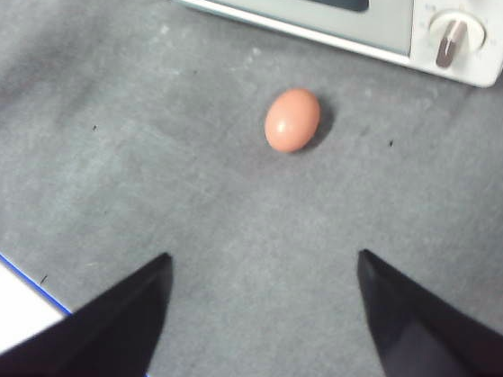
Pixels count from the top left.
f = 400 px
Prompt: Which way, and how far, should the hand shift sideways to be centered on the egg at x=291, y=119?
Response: Right: 22 mm.

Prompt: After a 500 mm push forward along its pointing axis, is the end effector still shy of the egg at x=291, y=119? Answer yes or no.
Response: No.

